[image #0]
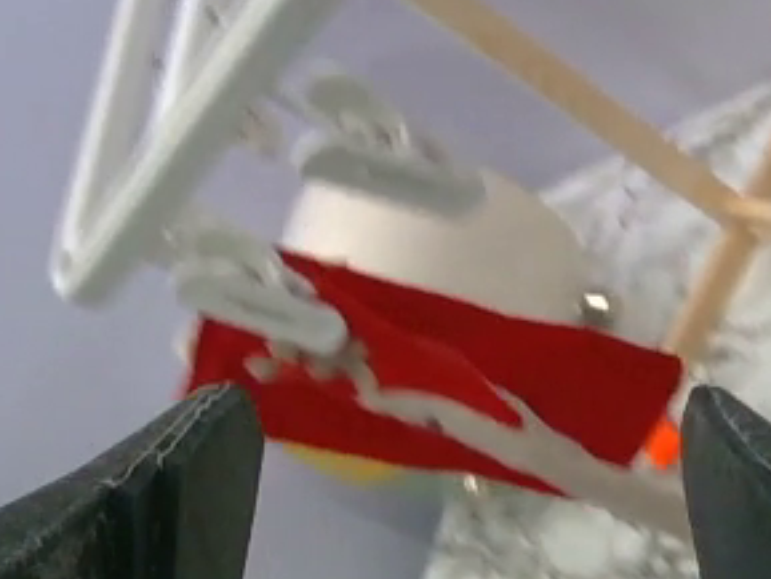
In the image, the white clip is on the left.
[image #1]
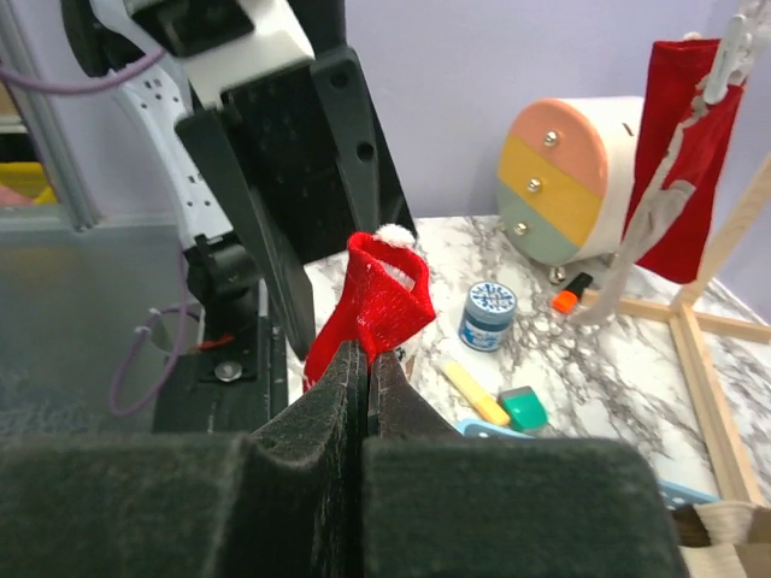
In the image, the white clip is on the right.
